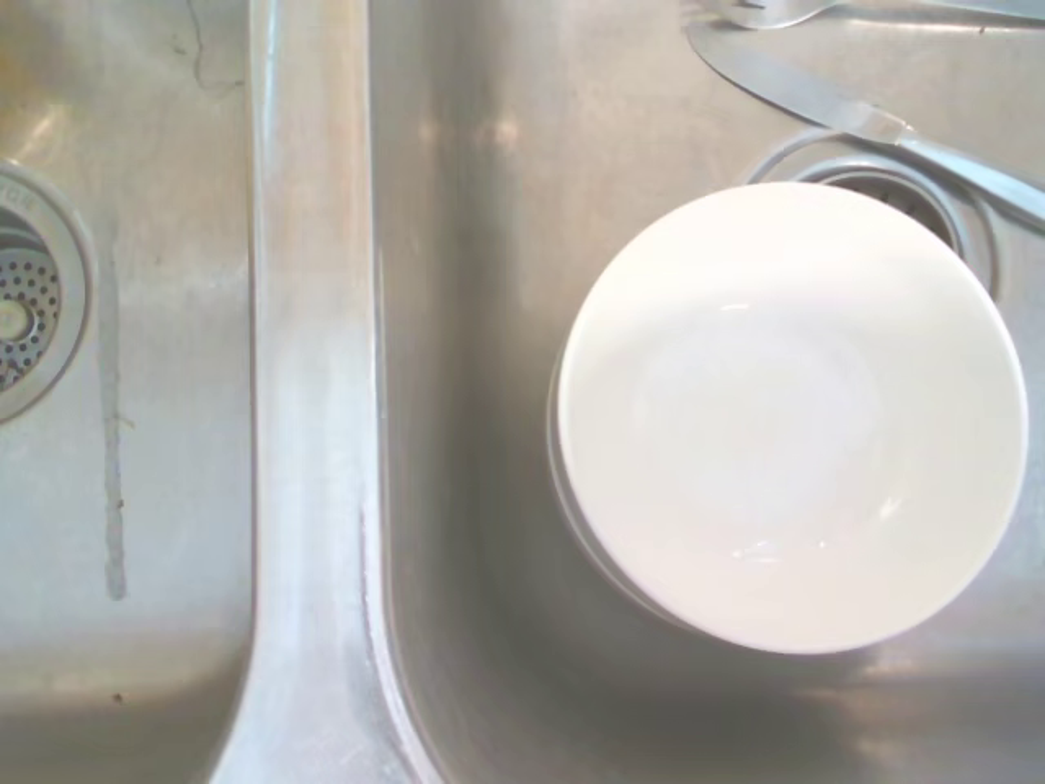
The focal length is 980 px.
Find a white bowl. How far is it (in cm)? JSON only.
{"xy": [822, 497], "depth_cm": 32.9}
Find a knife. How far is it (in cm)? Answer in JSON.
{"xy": [760, 74], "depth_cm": 43.2}
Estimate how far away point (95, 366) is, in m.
0.432
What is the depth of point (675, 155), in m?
0.431
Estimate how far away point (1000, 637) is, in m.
0.418
